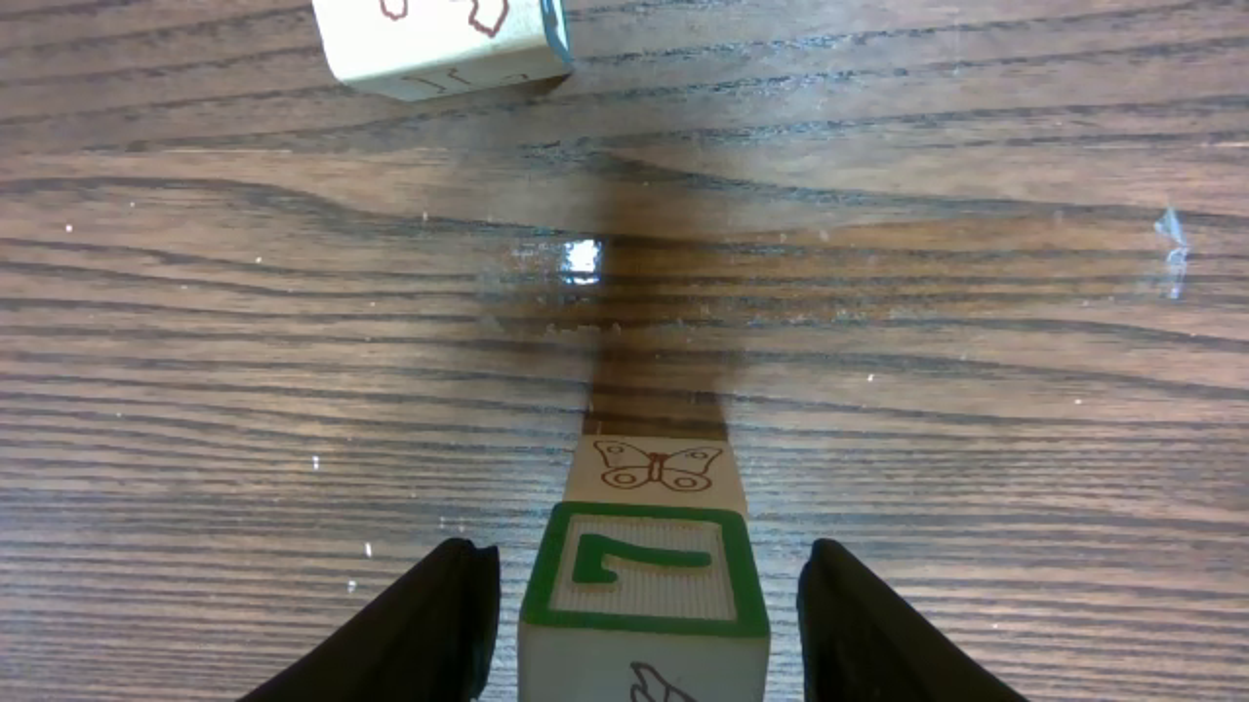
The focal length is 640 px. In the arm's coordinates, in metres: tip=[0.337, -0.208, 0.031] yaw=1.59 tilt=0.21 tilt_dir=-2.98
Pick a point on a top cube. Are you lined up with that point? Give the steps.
Top cube: at (414, 49)
Going straight down, the gripper lands at: (620, 576)
Offset right in the image ≈ -0.028 m
Offset up in the image ≈ 0.075 m
Image right, in the arm's axes = (cos(yaw), sin(yaw)) = (cos(1.59), sin(1.59)) = (-0.019, 1.000)
Image up, in the arm's axes = (-sin(yaw), cos(yaw)) = (-1.000, -0.019)
Move = offset right × image right + offset up × image up = -0.028 × (-0.019, 1.000) + 0.075 × (-1.000, -0.019) = (-0.074, -0.029) m
Target = tip + move = (0.337, -0.208) + (-0.074, -0.029) = (0.263, -0.237) m
Distance to move = √((-0.074)² + (-0.029)²) = 0.079 m
Lined up (within 0.02 m)? 0.079 ≥ 0.02, so no
